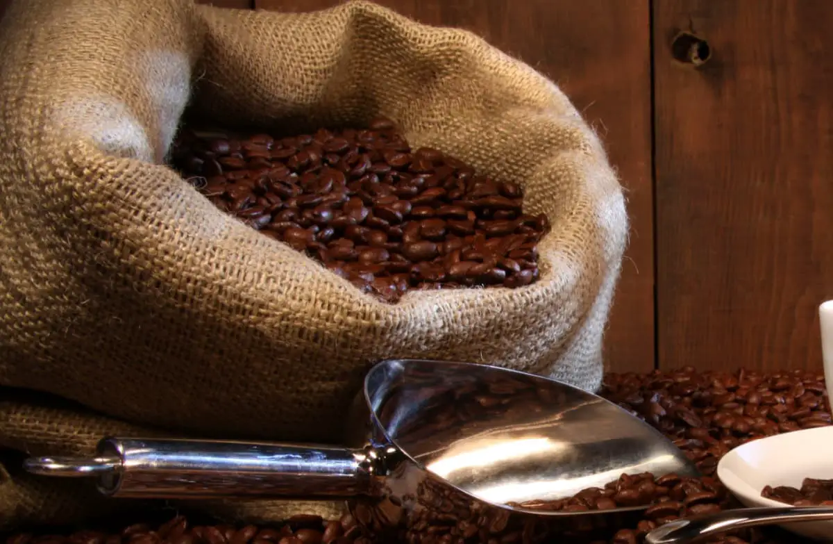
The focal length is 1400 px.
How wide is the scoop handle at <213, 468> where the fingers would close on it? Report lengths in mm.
17 mm.

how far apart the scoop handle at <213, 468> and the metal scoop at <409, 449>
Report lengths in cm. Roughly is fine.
10 cm.

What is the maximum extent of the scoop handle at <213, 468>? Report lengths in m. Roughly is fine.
0.11 m.

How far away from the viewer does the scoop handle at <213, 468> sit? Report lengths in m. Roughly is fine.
0.44 m.

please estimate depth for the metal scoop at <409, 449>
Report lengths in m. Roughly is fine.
0.52 m.

